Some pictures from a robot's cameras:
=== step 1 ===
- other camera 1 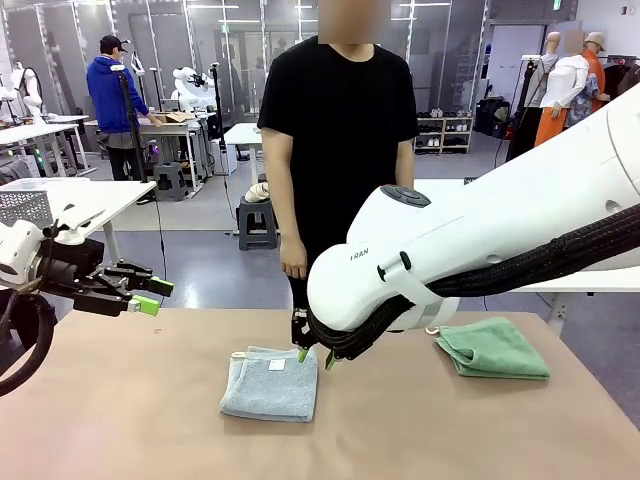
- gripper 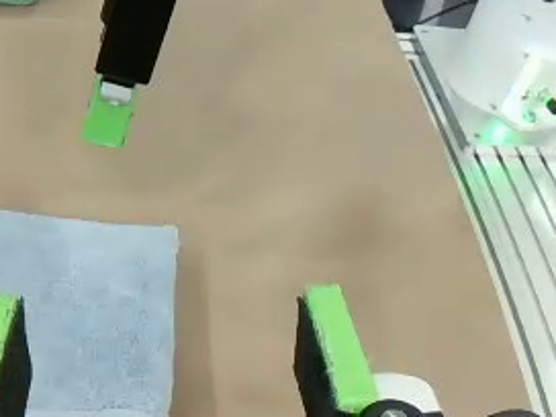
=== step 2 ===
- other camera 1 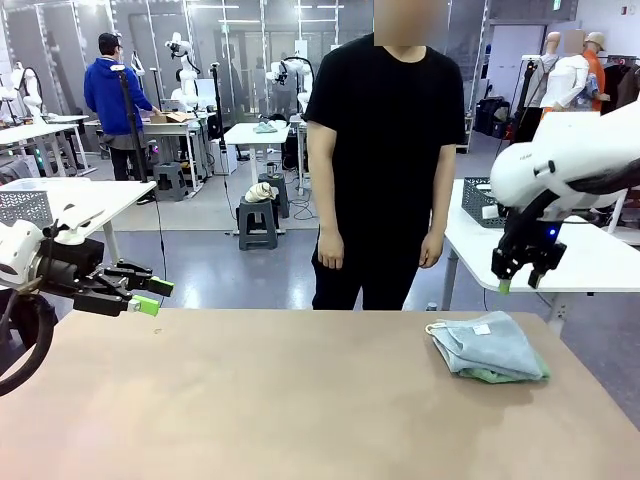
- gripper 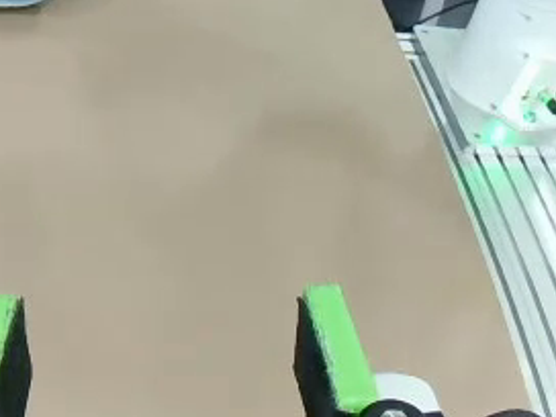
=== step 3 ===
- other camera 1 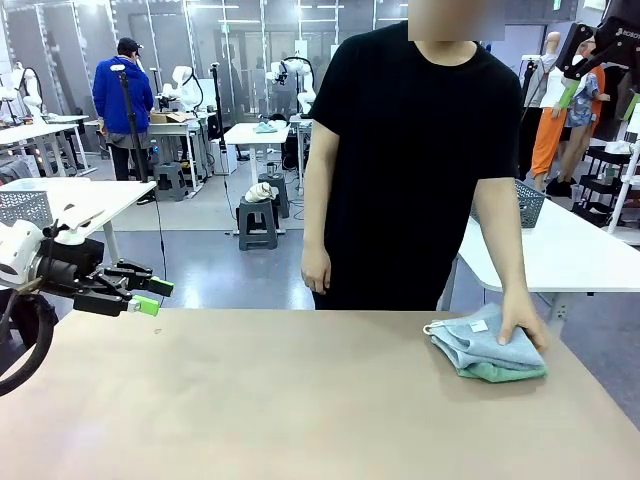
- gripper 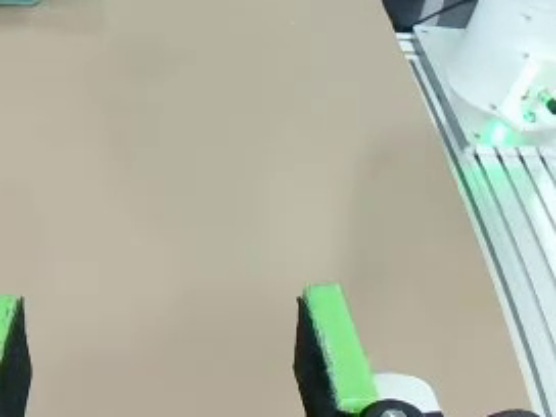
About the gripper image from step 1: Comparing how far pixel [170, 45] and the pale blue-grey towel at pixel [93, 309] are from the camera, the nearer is the pale blue-grey towel at pixel [93, 309].
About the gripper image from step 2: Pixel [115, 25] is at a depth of sixty-six centimetres.
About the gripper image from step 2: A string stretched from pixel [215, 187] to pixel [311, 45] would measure twenty-one centimetres.
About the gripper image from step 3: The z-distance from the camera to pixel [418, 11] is two hundred fifty-six centimetres.
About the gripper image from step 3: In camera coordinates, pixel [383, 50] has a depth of seventy centimetres.
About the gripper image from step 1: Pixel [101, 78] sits thirty-five centimetres from the camera.
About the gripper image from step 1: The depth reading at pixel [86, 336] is forty-three centimetres.
